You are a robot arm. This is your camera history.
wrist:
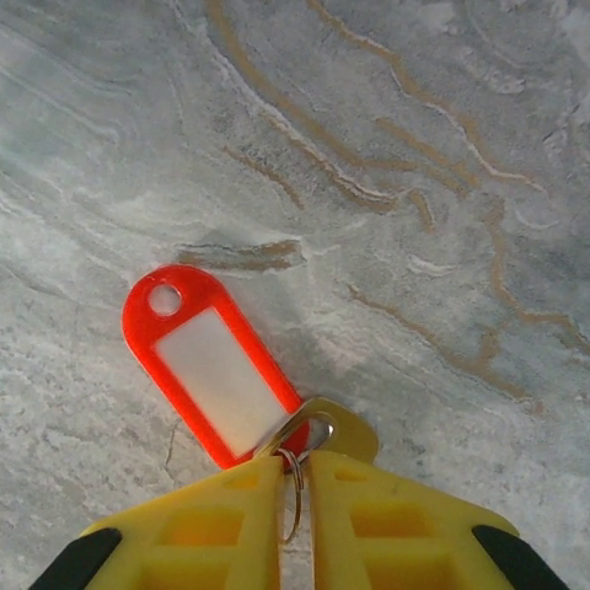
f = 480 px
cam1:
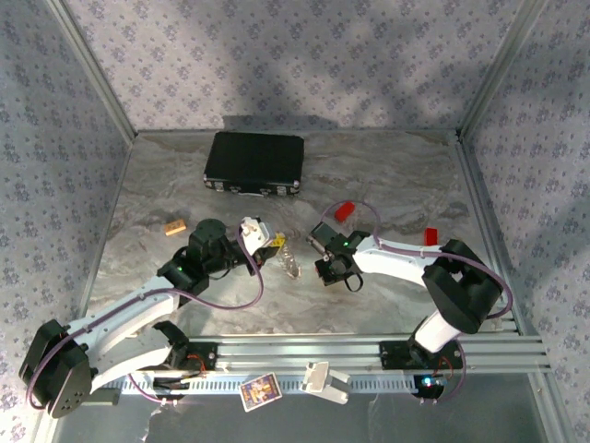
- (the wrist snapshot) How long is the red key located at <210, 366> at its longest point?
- ~4.1 cm.
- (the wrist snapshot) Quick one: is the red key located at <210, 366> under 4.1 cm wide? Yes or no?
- Yes.
